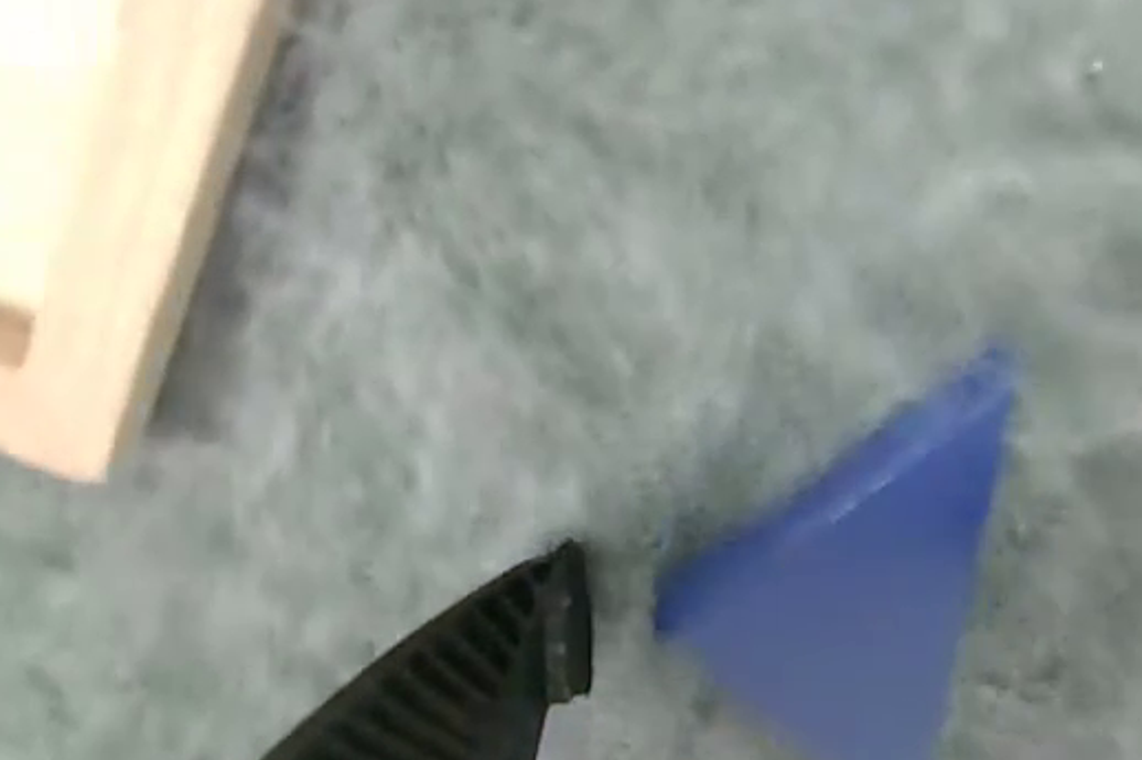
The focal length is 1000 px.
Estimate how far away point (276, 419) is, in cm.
11.6
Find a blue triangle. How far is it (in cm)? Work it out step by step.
Location: (823, 615)
Endpoints: (721, 543), (970, 599)
Apparent size = √((970 − 721)² + (599 − 543)²) = 255 px
Real size ≈ 3.3 cm
Depth = focal length × real size / apparent size = 1000 × 3.3 / 255 = 12.9 cm
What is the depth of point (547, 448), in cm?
11.9
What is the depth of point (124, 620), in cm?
12.6
